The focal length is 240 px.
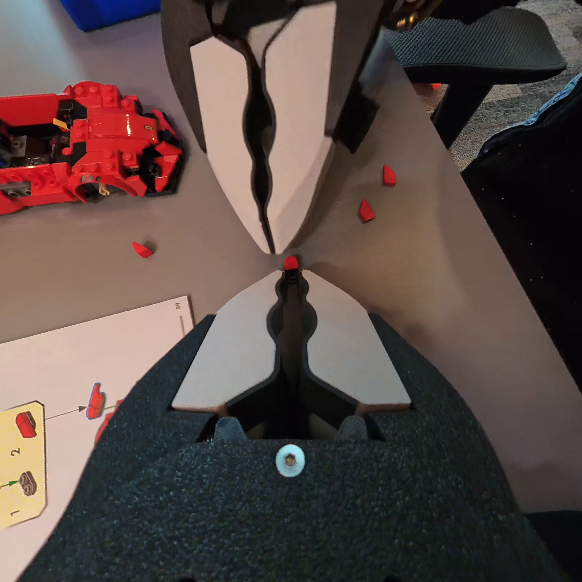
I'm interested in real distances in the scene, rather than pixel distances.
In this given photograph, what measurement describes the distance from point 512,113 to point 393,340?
1.665m

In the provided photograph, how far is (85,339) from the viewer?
13.2 cm

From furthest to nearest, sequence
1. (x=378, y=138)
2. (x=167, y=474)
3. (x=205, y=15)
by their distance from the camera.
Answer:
(x=378, y=138) > (x=205, y=15) > (x=167, y=474)

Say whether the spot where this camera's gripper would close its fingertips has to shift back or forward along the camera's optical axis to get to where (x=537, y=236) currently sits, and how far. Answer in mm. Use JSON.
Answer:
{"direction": "forward", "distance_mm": 37}

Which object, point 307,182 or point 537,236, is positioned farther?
point 537,236

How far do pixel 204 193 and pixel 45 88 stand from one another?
0.147 metres

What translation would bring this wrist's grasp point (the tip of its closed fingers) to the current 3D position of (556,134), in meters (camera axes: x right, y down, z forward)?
(0.201, -0.110, 0.040)

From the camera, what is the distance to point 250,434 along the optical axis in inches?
4.89

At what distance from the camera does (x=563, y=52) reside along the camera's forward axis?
119.8cm

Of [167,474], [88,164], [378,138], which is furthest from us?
[378,138]

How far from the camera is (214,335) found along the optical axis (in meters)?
0.086

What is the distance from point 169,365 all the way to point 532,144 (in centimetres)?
30.4

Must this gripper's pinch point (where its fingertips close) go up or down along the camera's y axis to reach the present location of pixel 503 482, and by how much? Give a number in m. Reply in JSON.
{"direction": "down", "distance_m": 0.047}

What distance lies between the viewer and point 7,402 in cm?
12.2

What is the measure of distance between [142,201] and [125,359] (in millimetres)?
98

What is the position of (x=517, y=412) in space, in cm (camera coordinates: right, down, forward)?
(12.4, 6.6, 13.4)

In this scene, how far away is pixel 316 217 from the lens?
0.526 feet

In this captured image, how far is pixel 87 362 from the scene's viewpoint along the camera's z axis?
0.424 ft

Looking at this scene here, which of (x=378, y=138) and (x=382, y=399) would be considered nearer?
(x=382, y=399)

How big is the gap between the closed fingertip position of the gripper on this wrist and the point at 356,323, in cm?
6.3

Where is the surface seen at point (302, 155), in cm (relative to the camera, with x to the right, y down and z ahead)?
(0.5, -5.6, 10.1)

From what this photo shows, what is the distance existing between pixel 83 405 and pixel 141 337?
41 millimetres

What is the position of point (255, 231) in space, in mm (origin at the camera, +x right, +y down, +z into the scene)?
(-18, -30, 122)

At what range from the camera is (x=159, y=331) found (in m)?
0.136

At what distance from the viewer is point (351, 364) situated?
7.5 centimetres

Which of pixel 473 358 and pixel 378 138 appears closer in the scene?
pixel 473 358

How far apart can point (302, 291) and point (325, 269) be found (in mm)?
38
